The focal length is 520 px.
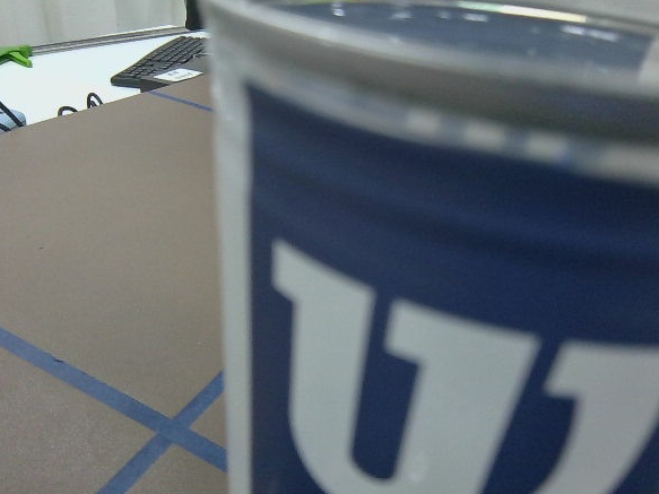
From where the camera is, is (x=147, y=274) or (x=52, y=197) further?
(x=52, y=197)

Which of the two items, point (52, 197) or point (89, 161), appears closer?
point (52, 197)

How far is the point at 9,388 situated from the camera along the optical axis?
0.880 ft

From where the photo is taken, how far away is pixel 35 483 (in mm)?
226

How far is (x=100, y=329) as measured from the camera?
31.1cm

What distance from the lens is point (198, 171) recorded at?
1.667ft

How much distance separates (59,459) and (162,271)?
0.151m

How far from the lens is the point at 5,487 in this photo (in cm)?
22.3

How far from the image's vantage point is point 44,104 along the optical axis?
3.030 ft

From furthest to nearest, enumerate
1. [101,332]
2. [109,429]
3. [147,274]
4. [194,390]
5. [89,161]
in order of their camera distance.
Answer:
[89,161] > [147,274] > [101,332] > [194,390] > [109,429]

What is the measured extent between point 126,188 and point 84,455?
278mm

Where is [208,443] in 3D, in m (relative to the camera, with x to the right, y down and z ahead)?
(-0.058, 0.095, 0.251)

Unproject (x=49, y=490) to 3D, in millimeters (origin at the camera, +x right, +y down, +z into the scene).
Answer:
(-122, 105, 225)

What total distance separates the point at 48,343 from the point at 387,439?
0.227 metres

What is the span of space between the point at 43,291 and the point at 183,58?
3.276 ft

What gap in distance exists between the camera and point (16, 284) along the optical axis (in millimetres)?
340

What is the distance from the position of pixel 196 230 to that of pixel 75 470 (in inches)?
8.53

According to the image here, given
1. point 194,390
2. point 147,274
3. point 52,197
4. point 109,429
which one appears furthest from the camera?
point 52,197

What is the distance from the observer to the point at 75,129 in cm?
56.7

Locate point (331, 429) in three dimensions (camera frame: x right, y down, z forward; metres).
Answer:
(0.001, 0.056, 0.162)

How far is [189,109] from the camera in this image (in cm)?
65.7

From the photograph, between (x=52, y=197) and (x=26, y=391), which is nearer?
(x=26, y=391)
